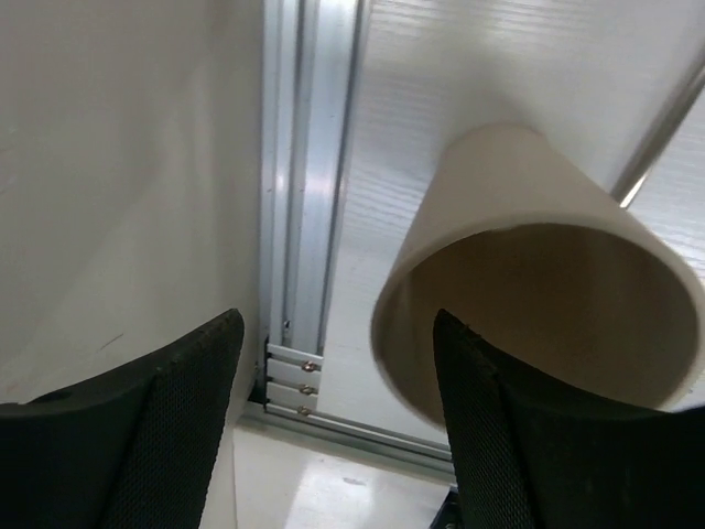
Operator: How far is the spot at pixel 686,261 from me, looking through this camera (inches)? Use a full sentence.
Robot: The spot at pixel 686,261 is at a depth of 8.8 in.
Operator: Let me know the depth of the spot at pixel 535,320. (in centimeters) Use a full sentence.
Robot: Measured from the camera, the spot at pixel 535,320 is 18.2 cm away.
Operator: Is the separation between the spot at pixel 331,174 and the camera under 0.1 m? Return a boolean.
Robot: false
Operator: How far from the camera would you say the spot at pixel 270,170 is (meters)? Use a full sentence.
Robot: Seen from the camera, the spot at pixel 270,170 lies at a depth of 0.256 m.
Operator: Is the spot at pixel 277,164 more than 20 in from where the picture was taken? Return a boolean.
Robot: false
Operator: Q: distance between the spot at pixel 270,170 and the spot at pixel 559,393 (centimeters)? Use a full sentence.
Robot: The actual distance between the spot at pixel 270,170 and the spot at pixel 559,393 is close to 21.3 cm.
